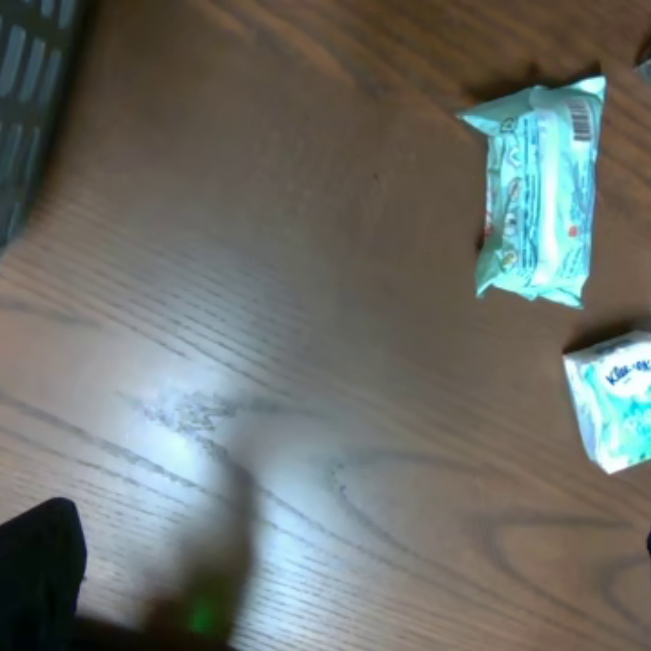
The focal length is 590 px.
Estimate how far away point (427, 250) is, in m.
0.34
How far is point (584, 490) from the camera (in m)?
0.39
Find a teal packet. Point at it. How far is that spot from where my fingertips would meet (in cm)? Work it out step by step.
Where the fingertips would meet: at (357, 534), depth ~ 9.5 cm
Teal packet: at (541, 123), depth ~ 30.0 cm
Forward = object depth - fingertip depth = 30.0 - 9.5 = 20.5 cm
Right of the fingertips ~ 9.2 cm
Down from the fingertips ~ -13.8 cm
Distance = sqrt(forward**2 + right**2 + down**2) = sqrt(20.5**2 + 9.2**2 + (-13.8)**2) = 26.4 cm
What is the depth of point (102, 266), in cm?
33.3
